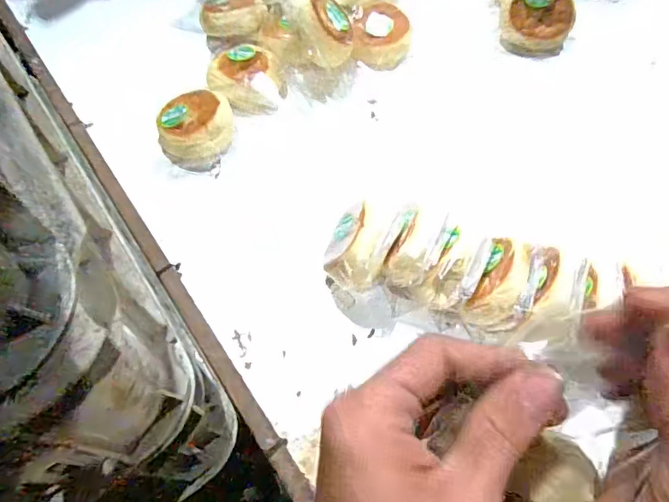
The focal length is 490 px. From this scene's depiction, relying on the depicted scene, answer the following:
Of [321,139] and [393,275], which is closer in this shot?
[393,275]

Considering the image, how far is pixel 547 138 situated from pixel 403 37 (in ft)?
0.748

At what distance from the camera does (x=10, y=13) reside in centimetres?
71.9

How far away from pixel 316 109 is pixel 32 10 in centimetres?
47.4

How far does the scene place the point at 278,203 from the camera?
0.564 metres

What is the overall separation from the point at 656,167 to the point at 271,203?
44.5cm

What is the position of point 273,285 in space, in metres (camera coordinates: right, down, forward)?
(-0.065, 0.036, 0.518)

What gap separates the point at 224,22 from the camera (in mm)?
645

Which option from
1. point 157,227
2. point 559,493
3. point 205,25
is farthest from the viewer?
point 205,25

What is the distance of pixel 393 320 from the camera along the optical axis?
48.1 centimetres

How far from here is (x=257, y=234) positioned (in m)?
0.547

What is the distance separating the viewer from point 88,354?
18.7 cm

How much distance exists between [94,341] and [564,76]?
0.649 meters

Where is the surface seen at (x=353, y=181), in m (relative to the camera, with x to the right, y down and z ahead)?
(0.023, -0.081, 0.576)

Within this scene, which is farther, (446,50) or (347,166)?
(446,50)

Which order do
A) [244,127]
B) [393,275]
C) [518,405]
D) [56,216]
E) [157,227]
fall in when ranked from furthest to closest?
[244,127], [157,227], [393,275], [56,216], [518,405]

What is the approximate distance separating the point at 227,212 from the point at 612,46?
55.5 centimetres

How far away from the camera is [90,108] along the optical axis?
62.8 centimetres

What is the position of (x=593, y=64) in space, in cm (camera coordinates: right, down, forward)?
(33.9, -24.4, 64.0)

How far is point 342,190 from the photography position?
573 millimetres

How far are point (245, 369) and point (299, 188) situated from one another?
0.719ft

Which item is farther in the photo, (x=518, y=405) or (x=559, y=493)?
(x=559, y=493)

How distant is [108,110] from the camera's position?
2.047 feet
